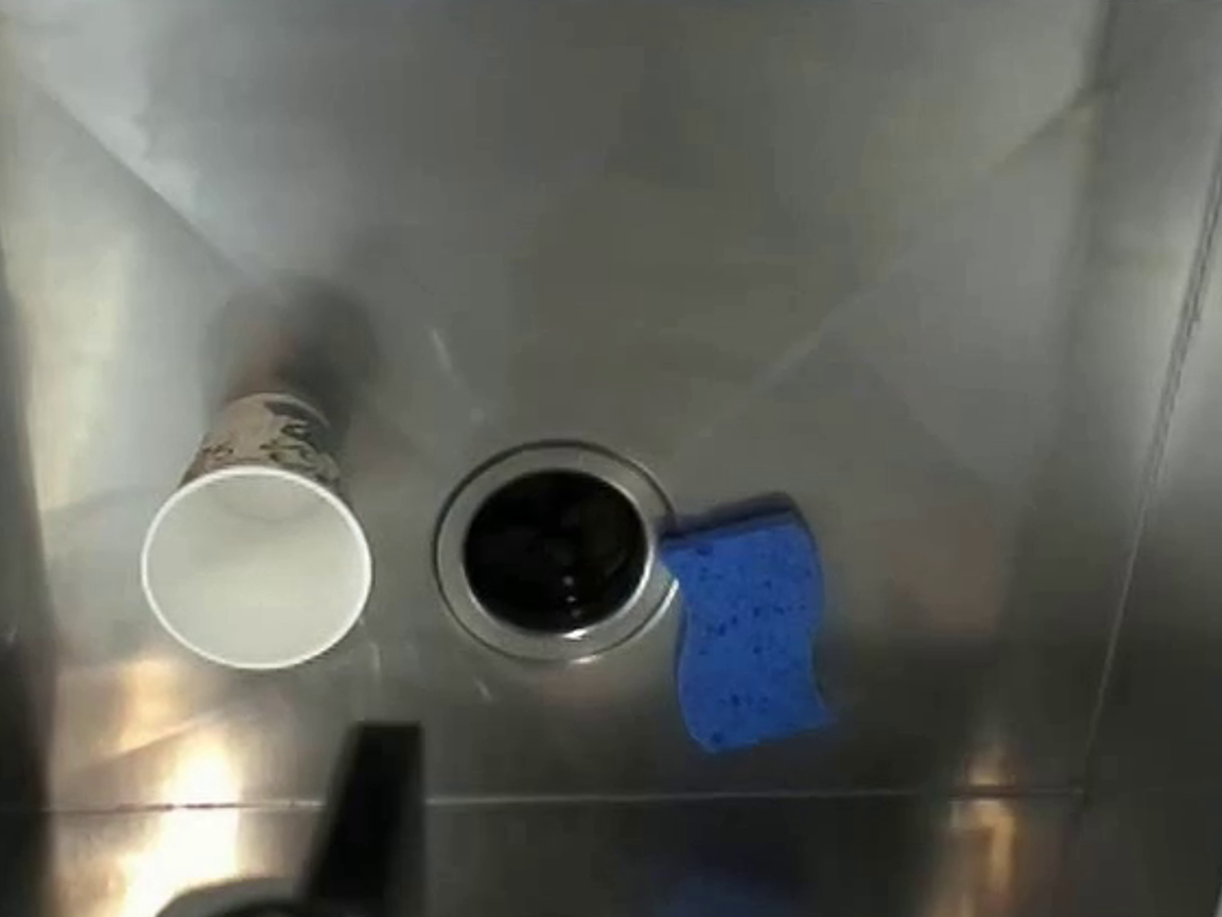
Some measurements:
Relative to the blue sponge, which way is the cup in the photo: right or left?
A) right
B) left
B)
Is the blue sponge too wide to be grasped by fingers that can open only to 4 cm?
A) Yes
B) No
A)
